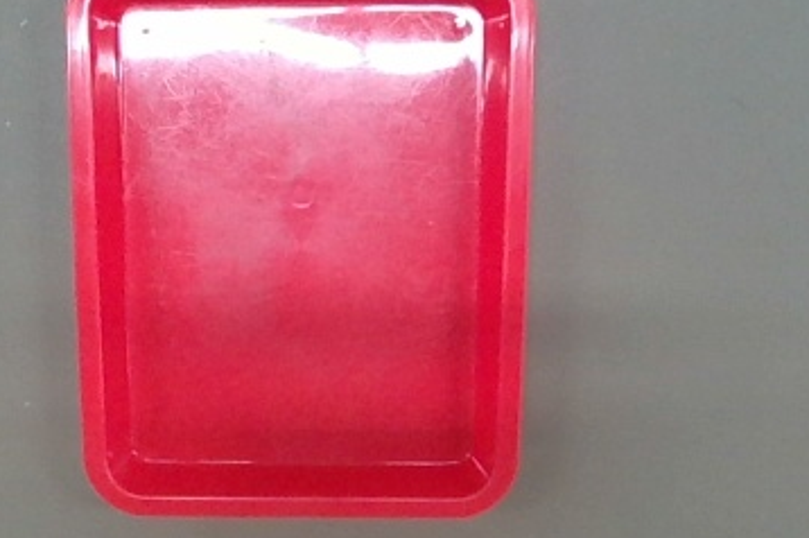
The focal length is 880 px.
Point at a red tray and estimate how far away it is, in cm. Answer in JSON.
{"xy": [303, 123], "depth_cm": 52.5}
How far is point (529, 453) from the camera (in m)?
0.556
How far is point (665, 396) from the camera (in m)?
0.549
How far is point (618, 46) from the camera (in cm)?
51.7
